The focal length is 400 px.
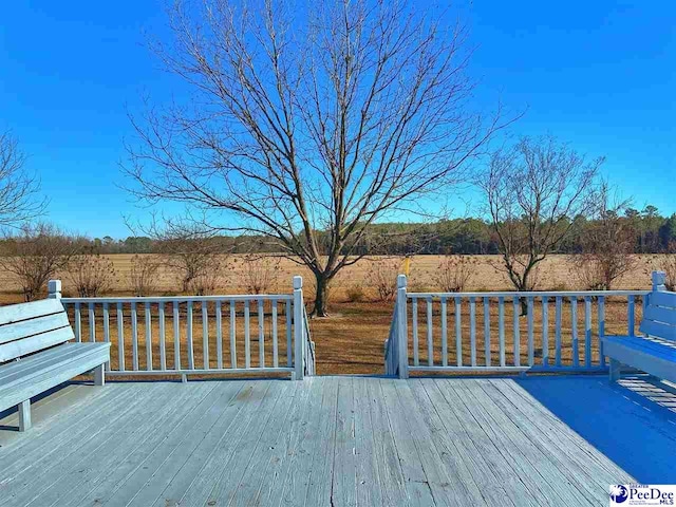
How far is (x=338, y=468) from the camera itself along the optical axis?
6.87 feet

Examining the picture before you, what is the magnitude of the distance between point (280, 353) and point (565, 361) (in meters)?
4.35

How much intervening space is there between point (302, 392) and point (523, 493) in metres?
1.88

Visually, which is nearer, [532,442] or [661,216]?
[532,442]

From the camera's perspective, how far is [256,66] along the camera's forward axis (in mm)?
8047

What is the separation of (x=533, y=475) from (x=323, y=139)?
7.40m

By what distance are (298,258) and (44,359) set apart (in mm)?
7092

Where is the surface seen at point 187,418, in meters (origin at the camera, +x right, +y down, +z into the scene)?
(-1.05, 1.16, 2.83)

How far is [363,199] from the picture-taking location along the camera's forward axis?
8.95 meters

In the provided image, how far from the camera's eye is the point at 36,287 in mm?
10664

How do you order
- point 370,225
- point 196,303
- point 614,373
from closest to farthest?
point 614,373
point 370,225
point 196,303

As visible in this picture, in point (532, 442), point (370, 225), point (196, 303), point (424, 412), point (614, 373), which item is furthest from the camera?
point (196, 303)

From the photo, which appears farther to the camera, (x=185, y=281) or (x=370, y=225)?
(x=185, y=281)

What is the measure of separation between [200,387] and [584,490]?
290cm

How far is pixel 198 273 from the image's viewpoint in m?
10.9

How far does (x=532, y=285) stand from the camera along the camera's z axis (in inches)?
408

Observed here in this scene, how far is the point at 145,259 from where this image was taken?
10898 millimetres

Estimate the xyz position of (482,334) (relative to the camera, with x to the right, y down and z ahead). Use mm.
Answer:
(2869, 1608, 8039)

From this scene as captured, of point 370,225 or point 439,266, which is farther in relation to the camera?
point 439,266

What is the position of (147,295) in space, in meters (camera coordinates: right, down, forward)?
(-5.17, 1.13, 10.95)

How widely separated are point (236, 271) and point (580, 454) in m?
9.91

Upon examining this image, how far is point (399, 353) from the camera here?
364 cm

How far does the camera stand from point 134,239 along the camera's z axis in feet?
32.4
